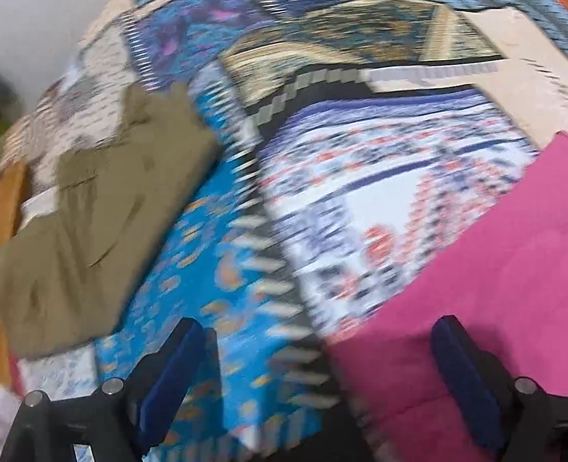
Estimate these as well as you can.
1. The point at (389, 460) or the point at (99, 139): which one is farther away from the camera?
That would be the point at (99, 139).
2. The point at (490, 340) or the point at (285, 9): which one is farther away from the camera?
That would be the point at (285, 9).
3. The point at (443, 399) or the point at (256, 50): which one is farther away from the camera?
That would be the point at (256, 50).
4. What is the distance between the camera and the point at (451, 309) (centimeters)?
That's 10.5 cm.
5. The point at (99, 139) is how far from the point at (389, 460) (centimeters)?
I'd say 42.8 cm.
